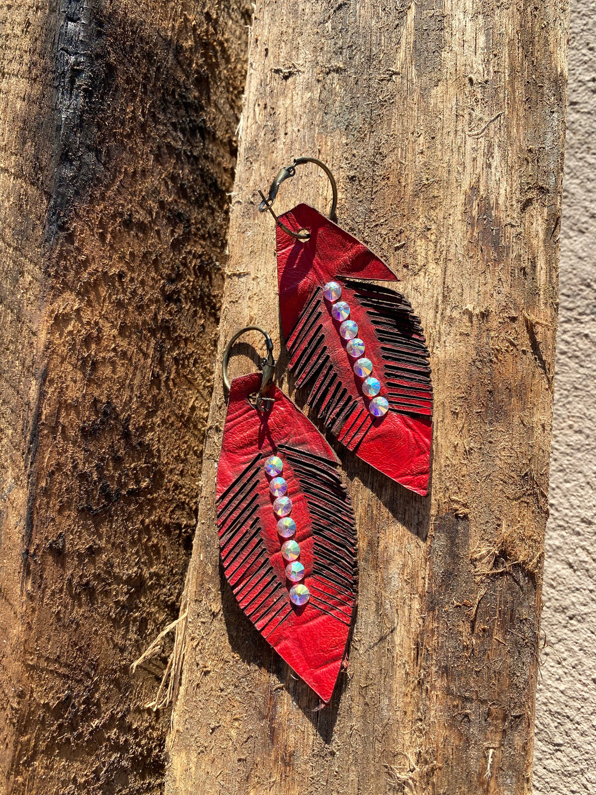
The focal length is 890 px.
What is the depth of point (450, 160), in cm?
22.9
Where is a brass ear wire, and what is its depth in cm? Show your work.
Pixel: (263, 367)
Edge pixels: (244, 327), (267, 410)
Span in the image = √((267 - 244)² + (410 - 327)²) = 86 px
Actual span ≈ 2.2 cm
Depth = focal length · actual span / span in the image = 890 · 2.2 / 86 = 22.8 cm
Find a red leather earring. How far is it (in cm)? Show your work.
Pixel: (287, 526)
Edge pixels: (242, 329), (325, 701)
Span in the image = √((325 - 242)² + (701 - 329)²) = 381 px
Actual span ≈ 9.4 cm
Depth = focal length · actual span / span in the image = 890 · 9.4 / 381 = 22.0 cm
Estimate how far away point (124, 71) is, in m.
0.228
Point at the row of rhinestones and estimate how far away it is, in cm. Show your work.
Pixel: (287, 530)
Edge pixels: (271, 456), (301, 605)
Span in the image = √((301 - 271)² + (605 - 456)²) = 152 px
Actual span ≈ 3.7 cm
Depth = focal length · actual span / span in the image = 890 · 3.7 / 152 = 21.7 cm
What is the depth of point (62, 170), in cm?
21.6
